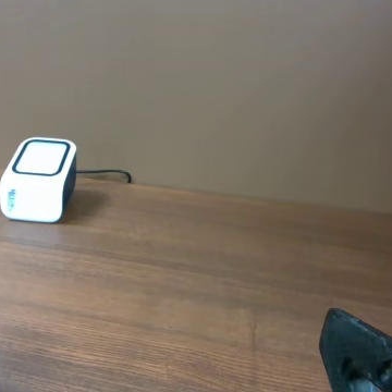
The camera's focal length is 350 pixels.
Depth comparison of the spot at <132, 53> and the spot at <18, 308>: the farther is the spot at <132, 53>.
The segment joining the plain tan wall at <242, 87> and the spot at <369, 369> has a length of 53.2cm.
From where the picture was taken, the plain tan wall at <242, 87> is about 56.9cm away.
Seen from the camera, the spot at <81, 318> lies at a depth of 33.5cm.
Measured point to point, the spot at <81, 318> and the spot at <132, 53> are 40.5cm apart.
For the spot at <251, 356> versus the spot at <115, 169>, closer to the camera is the spot at <251, 356>.
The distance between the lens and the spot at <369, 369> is 8.0cm.
